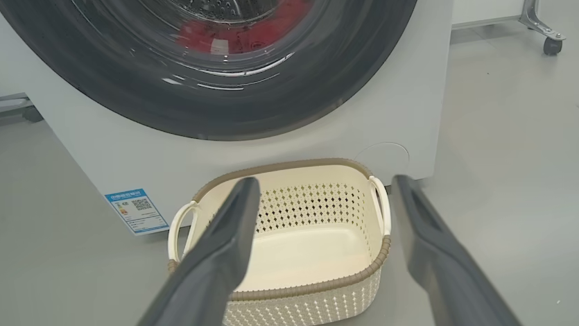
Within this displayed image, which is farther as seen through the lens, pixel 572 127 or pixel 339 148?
pixel 572 127

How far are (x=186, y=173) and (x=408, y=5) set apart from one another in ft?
1.329

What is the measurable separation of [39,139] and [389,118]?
1032 mm

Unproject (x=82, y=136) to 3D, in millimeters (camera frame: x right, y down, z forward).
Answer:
(-294, -38, 505)

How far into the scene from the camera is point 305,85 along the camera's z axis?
440 millimetres

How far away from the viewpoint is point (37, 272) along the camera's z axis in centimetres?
66.4

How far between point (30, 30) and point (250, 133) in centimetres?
27.0

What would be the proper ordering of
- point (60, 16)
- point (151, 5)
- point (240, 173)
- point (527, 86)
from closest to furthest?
point (60, 16) < point (151, 5) < point (240, 173) < point (527, 86)

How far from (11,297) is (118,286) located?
202 mm

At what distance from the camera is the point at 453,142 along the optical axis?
2.412 ft

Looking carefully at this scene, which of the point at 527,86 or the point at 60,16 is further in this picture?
the point at 527,86

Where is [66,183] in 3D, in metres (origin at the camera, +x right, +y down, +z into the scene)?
(-0.533, 0.050, 0.857)

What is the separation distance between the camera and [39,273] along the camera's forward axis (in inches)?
26.02

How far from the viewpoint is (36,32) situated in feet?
1.256

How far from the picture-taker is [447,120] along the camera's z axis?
79.6 centimetres

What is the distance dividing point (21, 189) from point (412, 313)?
36.63 inches

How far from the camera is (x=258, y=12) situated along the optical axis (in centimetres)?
47.5

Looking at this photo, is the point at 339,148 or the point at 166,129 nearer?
the point at 166,129

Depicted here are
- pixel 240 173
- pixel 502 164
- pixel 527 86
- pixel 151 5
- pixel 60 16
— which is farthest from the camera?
pixel 527 86

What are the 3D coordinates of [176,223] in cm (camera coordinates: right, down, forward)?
(-15.0, 8.3, 47.4)

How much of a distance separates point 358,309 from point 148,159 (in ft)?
1.227

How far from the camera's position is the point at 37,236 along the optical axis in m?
0.736

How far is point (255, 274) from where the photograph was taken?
1.848ft
